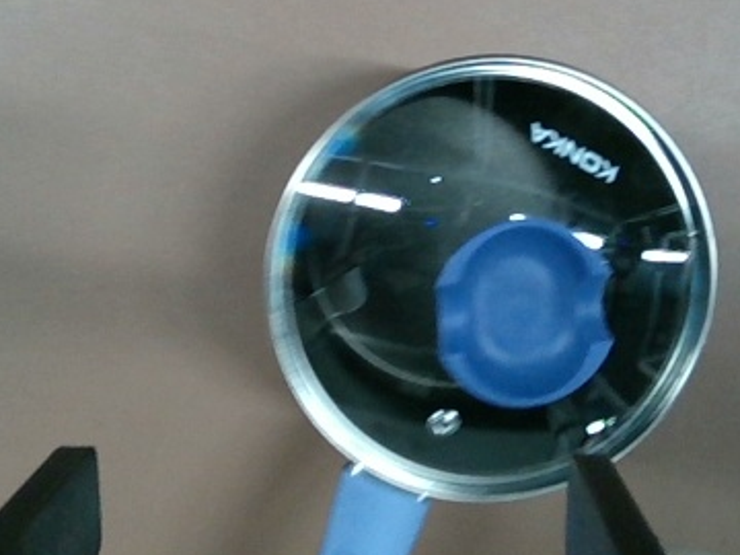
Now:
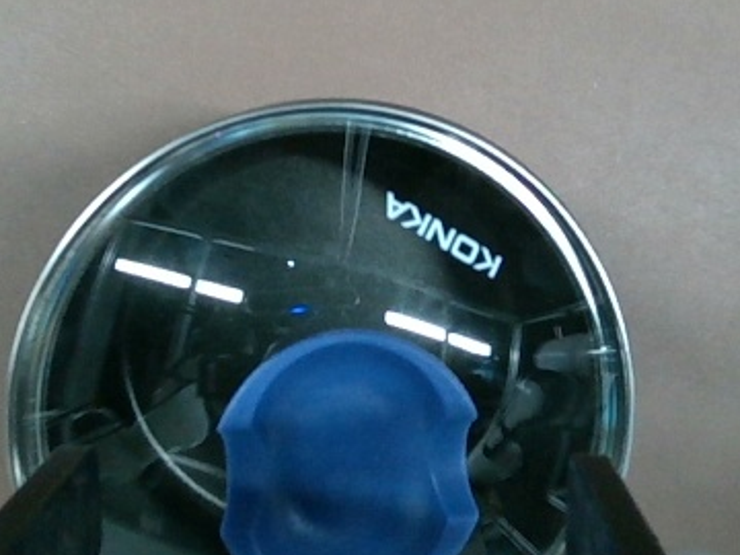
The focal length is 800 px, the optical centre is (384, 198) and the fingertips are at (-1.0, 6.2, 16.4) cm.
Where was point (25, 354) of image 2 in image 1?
[275, 252]
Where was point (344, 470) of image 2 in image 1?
[520, 312]
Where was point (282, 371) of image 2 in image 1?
[478, 247]
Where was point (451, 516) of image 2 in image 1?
[592, 343]
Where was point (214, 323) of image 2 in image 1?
[378, 225]
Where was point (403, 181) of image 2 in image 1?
[544, 114]
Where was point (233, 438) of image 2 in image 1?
[445, 293]
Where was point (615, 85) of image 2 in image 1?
[693, 27]
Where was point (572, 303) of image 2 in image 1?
[669, 202]
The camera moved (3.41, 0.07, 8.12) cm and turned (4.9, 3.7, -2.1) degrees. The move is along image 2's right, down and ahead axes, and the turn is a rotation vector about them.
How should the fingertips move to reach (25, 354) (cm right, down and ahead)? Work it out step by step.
Match in image 1: (275, 252)
Lens distortion: small
With the camera's turn undone = (275, 252) rotated by (-4.9, -3.7, 2.1) degrees = (217, 317)
Parallax in x = 217 - 25 = 192 px
Pixels from centre = 217 - 384 = -167 px
Depth = (focal length * move right - pixels from centre * move ahead) / parallax = (800 * 3.41 - (-167) * 8.12) / 192 = (2728 - (-1356.04)) / 192 = 4084.04 / 192 = 21.3 cm
Right of the camera = (x - centre x) * depth / focal length = (25 - 384) * 21.3 / 800 = -9.6 cm
Down from the camera = (y - centre y) * depth / focal length = (354 - 198) * 21.3 / 800 = 4.2 cm
Offset = (right, down, depth) - fingertips = (-9.6, 4.2, 21.3) - (-1.0, 6.2, 16.4) = (-8.6, -2.0, 4.9) cm
Between the fingers? no
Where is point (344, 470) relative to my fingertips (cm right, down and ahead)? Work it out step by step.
Match in image 1: (520, 312)
Lens distortion: small
With the camera's turn undone = (520, 312) rotated by (-4.9, -3.7, 2.1) degrees = (464, 386)
Parallax in x = 464 - 344 = 120 px
Pixels from centre = 464 - 384 = 80 px
Depth = (focal length * move right - pixels from centre * move ahead) / parallax = (800 * 3.41 - 80 * 8.12) / 120 = (2728 - 649.6) / 120 = 2078.4 / 120 = 17.3 cm
Right of the camera = (x - centre x) * depth / focal length = (344 - 384) * 17.3 / 800 = -0.9 cm
Down from the camera = (y - centre y) * depth / focal length = (470 - 198) * 17.3 / 800 = 5.9 cm
Offset = (right, down, depth) - fingertips = (-0.9, 5.9, 17.3) - (-1.0, 6.2, 16.4) = (0.1, -0.3, 0.9) cm
Between the fingers? maybe
